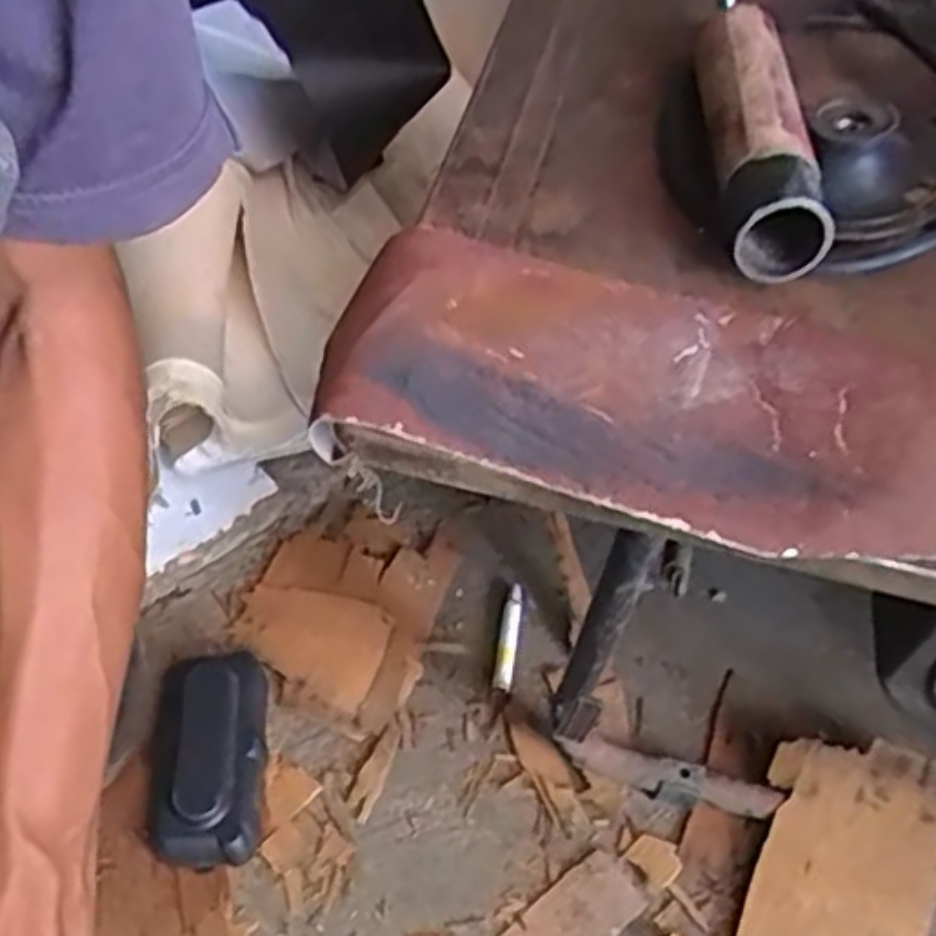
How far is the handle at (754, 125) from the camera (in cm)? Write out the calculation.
Endpoints: (721, 7), (794, 279)
Real size: about 10.6 cm
Size in the image = sqrt((794 - 721)^2 + (279 - 7)^2) = 282 px
Focal length: about 1020 px
Depth = focal length * real size / size in the image = 1020 * 10.6 / 282 = 38.3 cm
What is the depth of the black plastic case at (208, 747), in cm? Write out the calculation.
Endpoints: (213, 654), (202, 870)
Real size: about 10.7 cm
Size in the image = sqrt((213 - 202)^2 + (870 - 654)^2) = 216 px
Depth = focal length * real size / size in the image = 1020 * 10.7 / 216 = 50.5 cm
